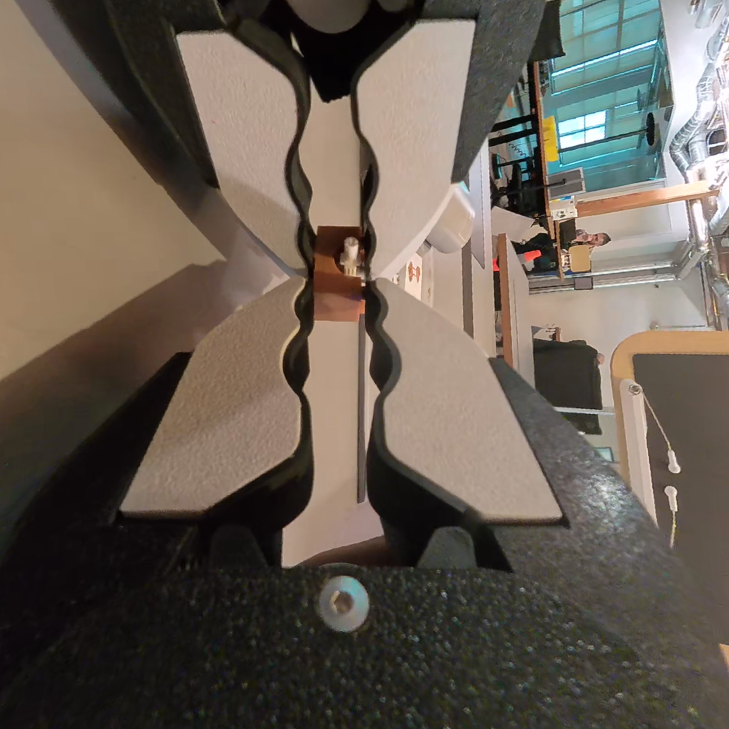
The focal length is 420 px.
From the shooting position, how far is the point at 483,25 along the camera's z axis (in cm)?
8.5

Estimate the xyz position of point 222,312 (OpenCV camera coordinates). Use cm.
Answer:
(-5.3, -2.0, 15.0)

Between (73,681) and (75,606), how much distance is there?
0.011 m

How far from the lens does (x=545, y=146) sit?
4170 millimetres

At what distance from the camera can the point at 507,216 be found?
4035 mm

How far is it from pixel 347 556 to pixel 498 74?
205 millimetres

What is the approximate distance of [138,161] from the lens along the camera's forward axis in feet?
0.388

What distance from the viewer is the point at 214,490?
2.66 inches

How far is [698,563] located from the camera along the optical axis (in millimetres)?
480

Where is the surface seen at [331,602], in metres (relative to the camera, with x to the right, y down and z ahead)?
(-0.004, 0.028, 0.056)

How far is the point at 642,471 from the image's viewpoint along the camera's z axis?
0.495 m

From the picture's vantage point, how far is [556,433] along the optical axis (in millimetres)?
81

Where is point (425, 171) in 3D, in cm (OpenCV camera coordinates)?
(1.7, -5.5, 11.3)

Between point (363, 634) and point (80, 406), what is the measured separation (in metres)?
0.094

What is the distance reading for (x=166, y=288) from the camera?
5.06 inches
